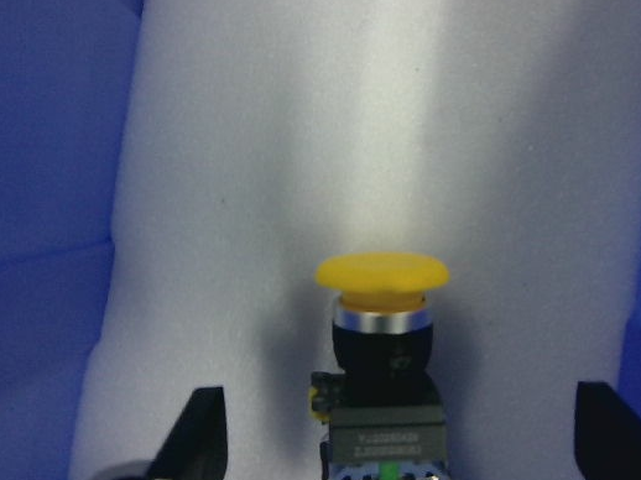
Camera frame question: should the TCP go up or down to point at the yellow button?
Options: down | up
up
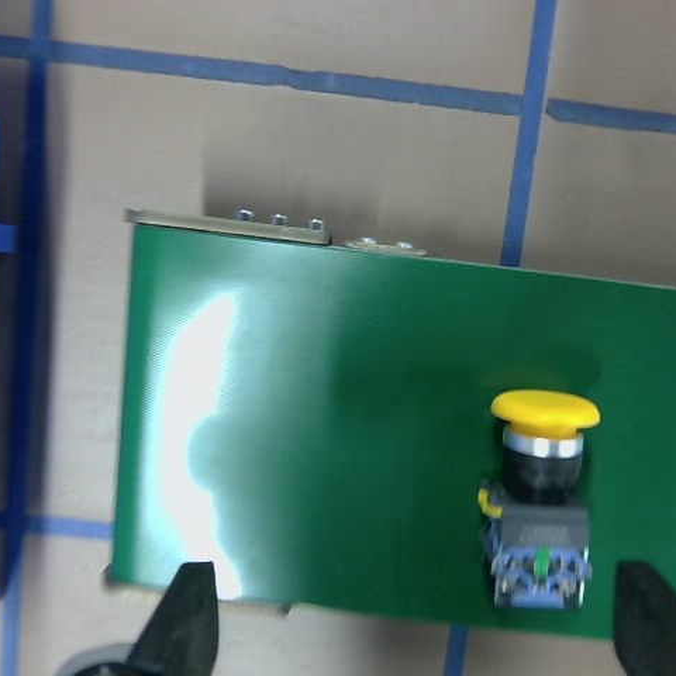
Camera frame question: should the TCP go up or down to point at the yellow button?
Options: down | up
up
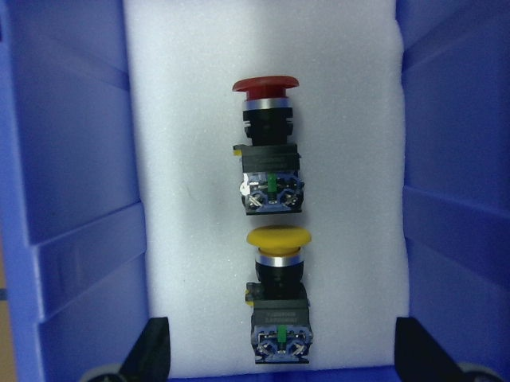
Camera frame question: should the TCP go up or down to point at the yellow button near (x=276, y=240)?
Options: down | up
up
